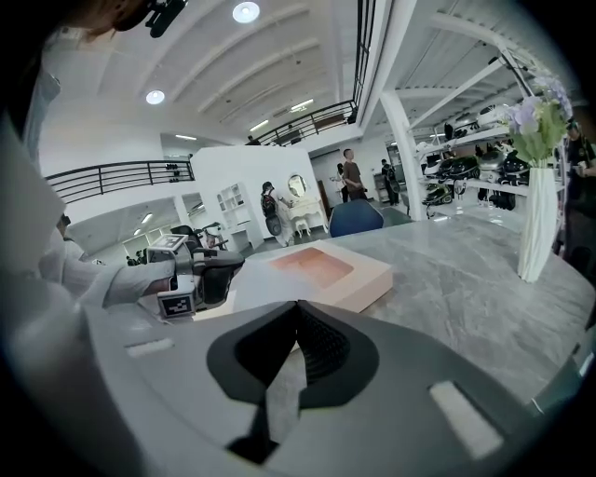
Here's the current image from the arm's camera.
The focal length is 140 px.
Tell me if the surface at [350, 133] is nearer to the camera than 1.6 meters.
=> no
In this picture, how far from the camera is the surface at [258, 193] (metres)? Digits only.
=> 3.76
I need to know which is nearer the camera, the surface at [331, 120] or the surface at [195, 292].
=> surface at [195, 292]
The surface at [399, 293] — depth (metres)? Digits only.
=> 0.24
Estimate depth: the surface at [195, 170]. [metres] Digits only.
=> 4.11
what depth is the surface at [236, 300] at
[metres] Digits only.
=> 0.39
